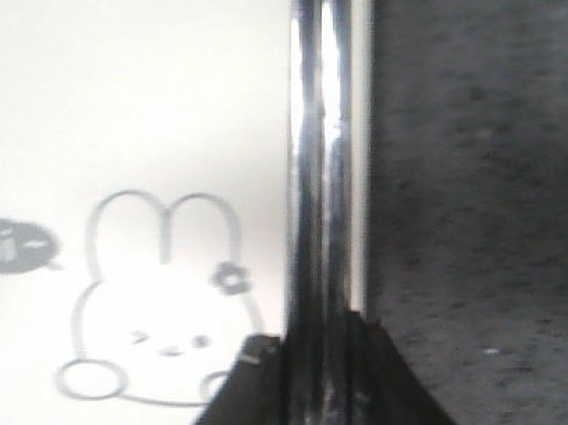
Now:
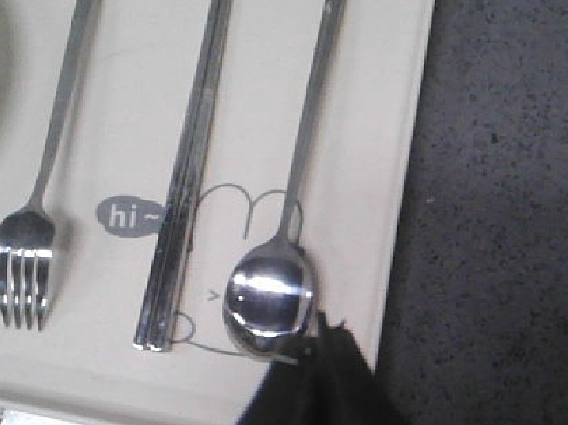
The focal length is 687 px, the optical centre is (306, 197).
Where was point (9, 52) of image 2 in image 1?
out of view
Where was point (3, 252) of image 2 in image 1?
out of view
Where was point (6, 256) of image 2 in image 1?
out of view
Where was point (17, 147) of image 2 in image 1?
out of view
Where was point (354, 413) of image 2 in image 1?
on the gripper
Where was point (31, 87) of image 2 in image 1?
out of view
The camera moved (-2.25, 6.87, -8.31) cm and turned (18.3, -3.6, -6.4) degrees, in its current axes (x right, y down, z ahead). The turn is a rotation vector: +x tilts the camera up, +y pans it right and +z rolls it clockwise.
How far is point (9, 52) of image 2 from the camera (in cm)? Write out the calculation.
Match in image 1: out of view, so can't triangulate
Depth by eye ≈ 31.9 cm
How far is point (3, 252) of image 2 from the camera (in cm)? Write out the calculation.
Match in image 1: out of view, so can't triangulate
Depth by eye ≈ 28.2 cm
